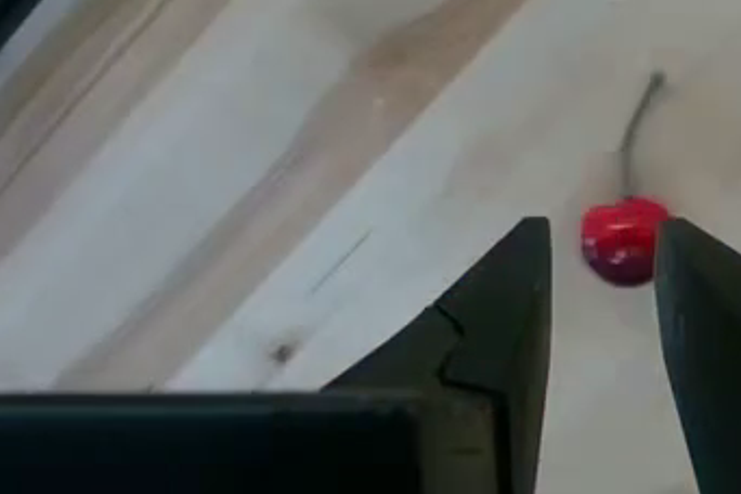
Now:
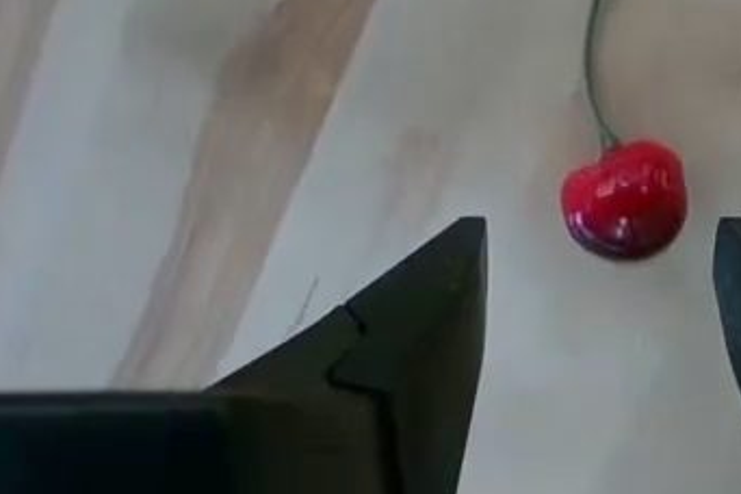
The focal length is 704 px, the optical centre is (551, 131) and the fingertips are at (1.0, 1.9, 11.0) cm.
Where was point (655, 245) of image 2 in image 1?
[641, 278]
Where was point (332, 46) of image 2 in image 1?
[447, 61]
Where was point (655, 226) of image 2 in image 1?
[644, 263]
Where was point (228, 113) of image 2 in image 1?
[353, 83]
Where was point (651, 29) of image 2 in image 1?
[682, 123]
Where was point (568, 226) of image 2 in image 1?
[582, 246]
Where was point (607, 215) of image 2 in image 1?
[612, 245]
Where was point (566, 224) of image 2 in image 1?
[581, 244]
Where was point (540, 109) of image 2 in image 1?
[583, 154]
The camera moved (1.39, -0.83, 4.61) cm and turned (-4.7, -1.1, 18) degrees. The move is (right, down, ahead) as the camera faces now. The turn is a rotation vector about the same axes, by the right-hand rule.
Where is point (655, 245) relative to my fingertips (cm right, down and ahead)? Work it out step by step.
In image 1: (641, 278)
Lens distortion: small
Corrected for the turn = (641, 278) rotated by (4.7, 1.1, -18) degrees = (685, 183)
Parallax in y = 183 - 245 = -62 px
Pixels from centre = 183 - 131 = 52 px
Depth = (focal length · move down - pixels from centre · move ahead) / parallax = (704 · (-0.83) - 52 · 4.61) / (-62) = (-584.32 - 239.72) / (-62) = -824.04 / (-62) = 13.3 cm
Right of the camera = (x - centre x) · depth / focal length = (655 - 551) · 13.3 / 704 = 2.0 cm
Down from the camera = (y - centre y) · depth / focal length = (245 - 131) · 13.3 / 704 = 2.2 cm
From the fingertips = (right, down, depth) - fingertips = (2.0, 2.2, 13.3) - (1.0, 1.9, 11.0) = (1.0, 0.3, 2.3) cm
Is that point where the fingertips would close? no
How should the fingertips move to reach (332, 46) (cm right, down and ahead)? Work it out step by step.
In image 1: (447, 61)
Lens distortion: small
Corrected for the turn = (447, 61) rotated by (4.7, 1.1, -18) degrees = (434, 37)
Parallax in x = 434 - 332 = 102 px
Pixels from centre = 434 - 551 = -117 px
Depth = (focal length · move right - pixels from centre · move ahead) / parallax = (704 · 1.39 - (-117) · 4.61) / 102 = (978.56 - (-539.37)) / 102 = 1517.93 / 102 = 14.9 cm
Right of the camera = (x - centre x) · depth / focal length = (332 - 551) · 14.9 / 704 = -4.6 cm
Down from the camera = (y - centre y) · depth / focal length = (46 - 131) · 14.9 / 704 = -1.8 cm
From the fingertips = (right, down, depth) - fingertips = (-4.6, -1.8, 14.9) - (1.0, 1.9, 11.0) = (-5.6, -3.7, 3.9) cm
Is that point where the fingertips would close? no
